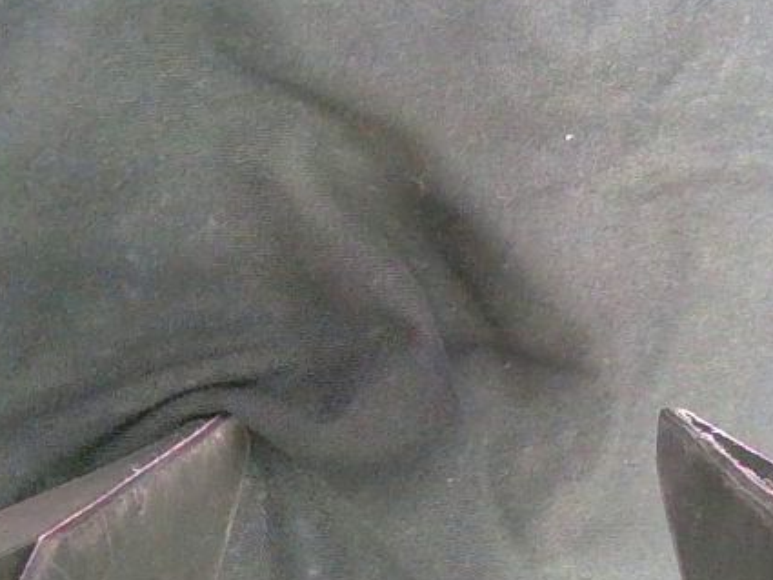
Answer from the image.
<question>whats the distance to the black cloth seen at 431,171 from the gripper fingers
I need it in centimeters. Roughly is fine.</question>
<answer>5 cm</answer>
